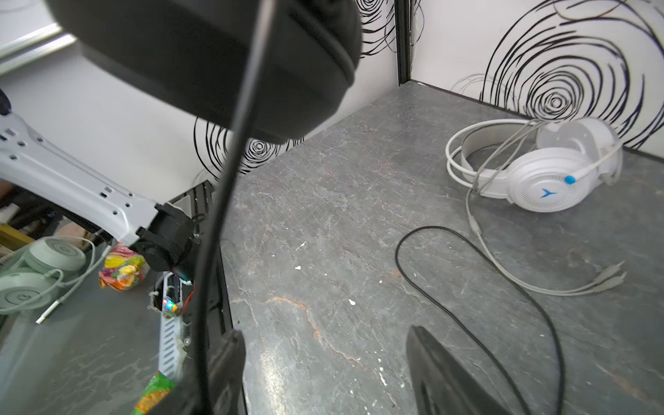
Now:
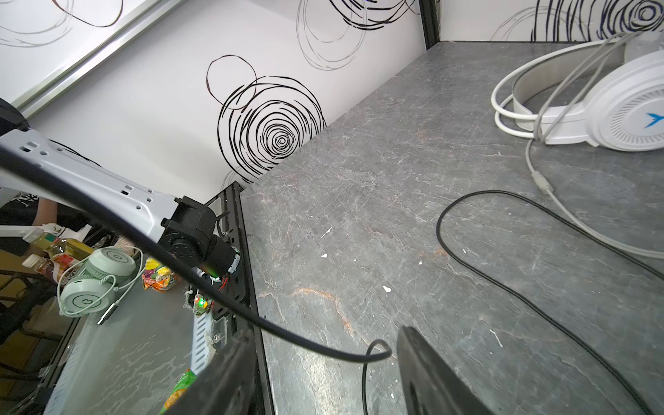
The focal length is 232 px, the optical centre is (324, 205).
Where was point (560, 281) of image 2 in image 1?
[478, 304]
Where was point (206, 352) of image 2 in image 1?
[175, 355]
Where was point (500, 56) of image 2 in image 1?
[456, 109]
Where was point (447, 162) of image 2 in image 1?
[408, 196]
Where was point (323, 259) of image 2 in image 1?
[296, 271]
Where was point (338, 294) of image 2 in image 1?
[310, 304]
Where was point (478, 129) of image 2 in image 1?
[433, 171]
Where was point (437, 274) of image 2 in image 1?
[393, 292]
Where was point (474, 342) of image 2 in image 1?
hidden
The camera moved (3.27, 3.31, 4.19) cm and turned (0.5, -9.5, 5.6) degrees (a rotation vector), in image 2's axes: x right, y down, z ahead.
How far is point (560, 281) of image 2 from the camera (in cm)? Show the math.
Same point in image 1: (478, 304)
Lens distortion: small, but non-square pixels can throw off triangulation
Depth ~ 22.7 cm
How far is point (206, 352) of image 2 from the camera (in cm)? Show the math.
Same point in image 1: (175, 355)
Lens distortion: small, but non-square pixels can throw off triangulation
Depth ~ 36.4 cm
